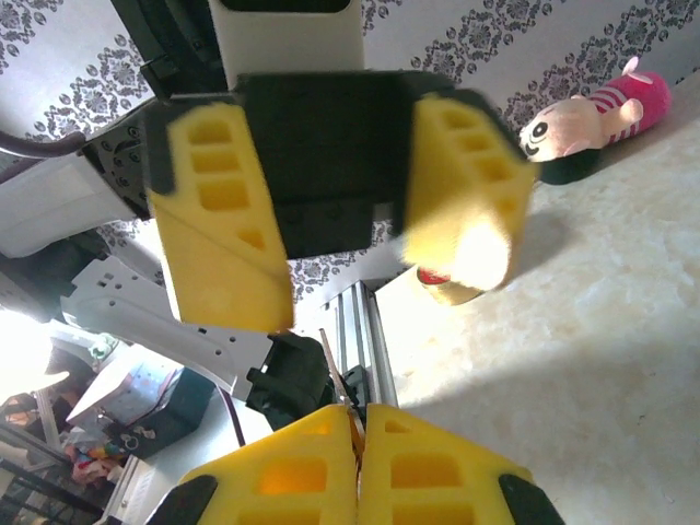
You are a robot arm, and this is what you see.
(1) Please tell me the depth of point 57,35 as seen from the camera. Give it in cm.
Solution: 55.9 centimetres
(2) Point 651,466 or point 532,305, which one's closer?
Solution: point 651,466
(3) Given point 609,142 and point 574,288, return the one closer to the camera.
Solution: point 574,288
